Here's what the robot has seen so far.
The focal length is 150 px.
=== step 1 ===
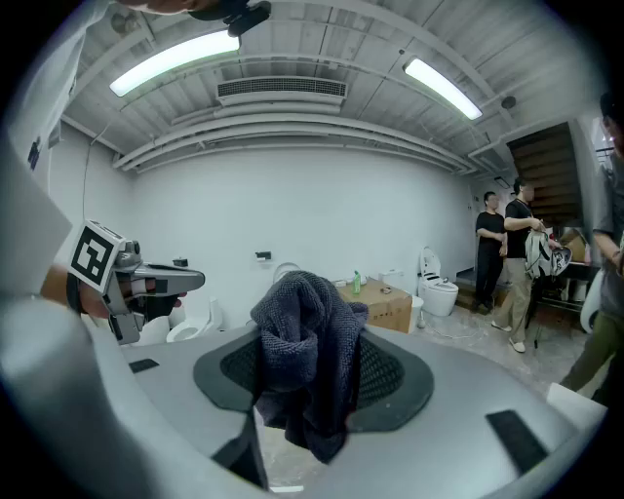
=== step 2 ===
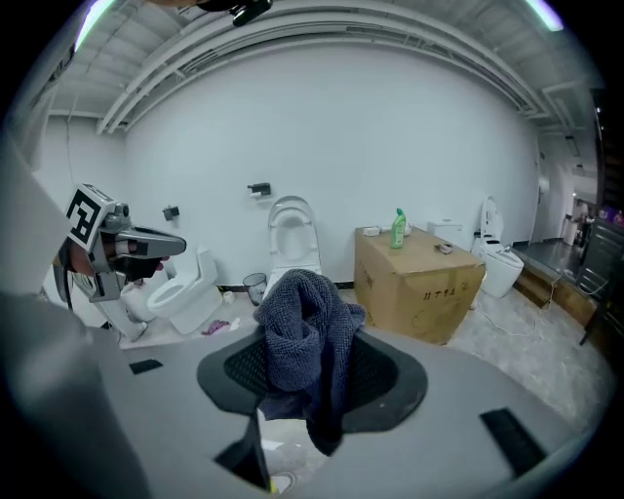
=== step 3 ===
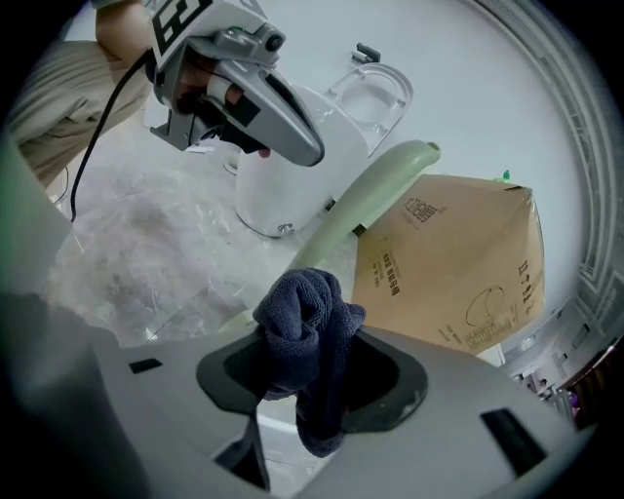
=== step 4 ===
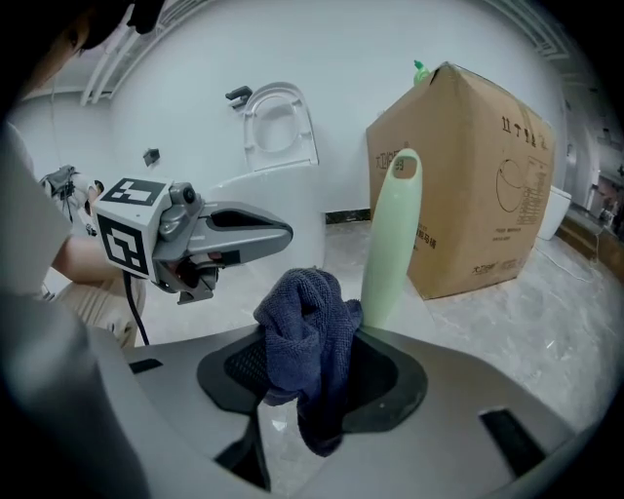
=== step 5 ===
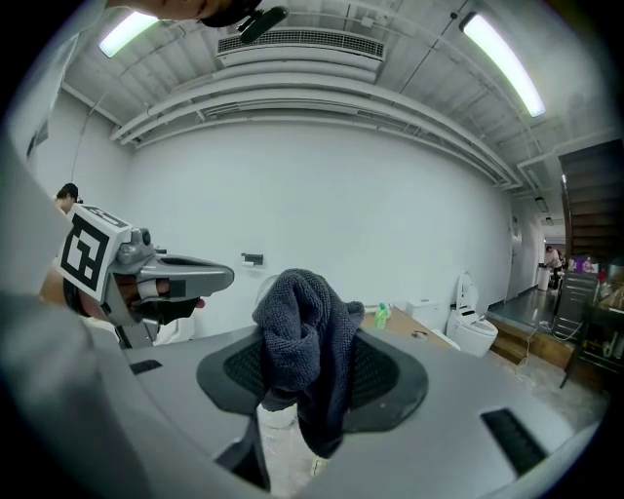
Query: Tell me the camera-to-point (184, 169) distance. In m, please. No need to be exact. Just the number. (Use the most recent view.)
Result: 1.1
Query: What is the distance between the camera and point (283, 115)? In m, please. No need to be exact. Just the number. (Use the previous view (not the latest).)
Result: 0.6
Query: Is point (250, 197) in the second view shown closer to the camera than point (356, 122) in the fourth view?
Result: No.
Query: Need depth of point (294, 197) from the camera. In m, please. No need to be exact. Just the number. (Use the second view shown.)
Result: 1.0
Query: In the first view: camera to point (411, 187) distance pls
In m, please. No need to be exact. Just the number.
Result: 2.0
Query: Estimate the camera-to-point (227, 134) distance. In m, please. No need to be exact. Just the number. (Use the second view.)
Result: 1.0
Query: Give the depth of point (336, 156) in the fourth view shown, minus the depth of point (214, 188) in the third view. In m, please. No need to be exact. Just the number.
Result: 0.4
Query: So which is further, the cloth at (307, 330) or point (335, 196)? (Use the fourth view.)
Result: point (335, 196)
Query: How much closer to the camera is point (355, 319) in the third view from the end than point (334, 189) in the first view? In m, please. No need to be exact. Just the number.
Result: 1.7
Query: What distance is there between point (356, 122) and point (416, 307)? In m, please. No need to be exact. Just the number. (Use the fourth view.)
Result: 1.1
